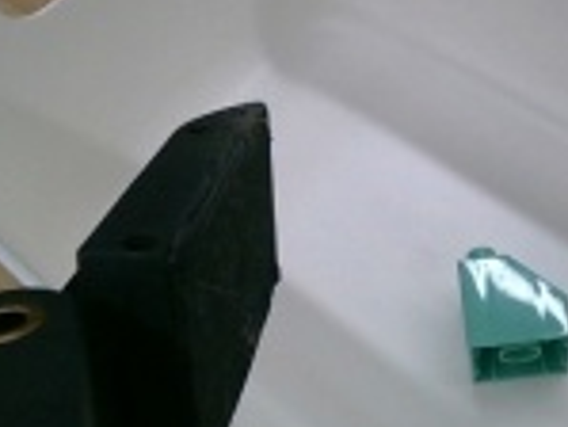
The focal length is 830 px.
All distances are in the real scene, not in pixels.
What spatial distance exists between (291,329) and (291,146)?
77 millimetres

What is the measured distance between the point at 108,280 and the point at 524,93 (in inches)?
10.29

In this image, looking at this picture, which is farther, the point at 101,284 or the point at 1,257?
the point at 1,257

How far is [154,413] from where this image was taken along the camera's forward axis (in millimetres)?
78

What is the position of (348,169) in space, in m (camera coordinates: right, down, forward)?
(0.026, -0.017, 0.320)

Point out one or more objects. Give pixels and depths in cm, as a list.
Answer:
- green sloped brick (516, 318): 24.1 cm

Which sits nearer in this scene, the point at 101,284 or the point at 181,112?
the point at 101,284

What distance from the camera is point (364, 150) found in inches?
12.68

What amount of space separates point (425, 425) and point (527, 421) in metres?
0.032

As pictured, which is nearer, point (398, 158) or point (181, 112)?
point (398, 158)

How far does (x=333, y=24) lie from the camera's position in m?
0.351

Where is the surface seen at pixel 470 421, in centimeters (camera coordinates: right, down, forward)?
(5.9, 6.5, 26.0)

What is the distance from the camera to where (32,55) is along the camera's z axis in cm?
28.8

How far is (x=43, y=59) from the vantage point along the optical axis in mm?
291

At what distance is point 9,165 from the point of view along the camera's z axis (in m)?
0.283

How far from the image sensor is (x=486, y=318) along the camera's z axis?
24.4cm

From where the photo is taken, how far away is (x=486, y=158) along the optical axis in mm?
304

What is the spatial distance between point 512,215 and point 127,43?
15.3 cm
